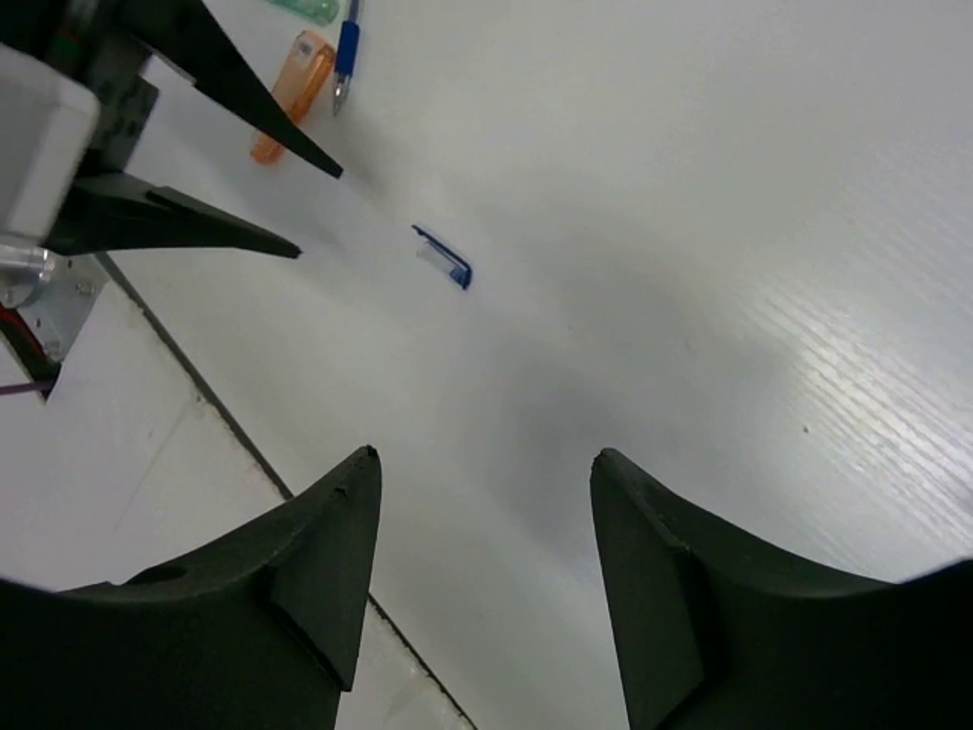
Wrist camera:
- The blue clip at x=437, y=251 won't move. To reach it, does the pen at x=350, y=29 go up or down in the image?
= down
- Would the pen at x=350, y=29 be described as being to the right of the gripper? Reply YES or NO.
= NO
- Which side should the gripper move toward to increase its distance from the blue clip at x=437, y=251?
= right
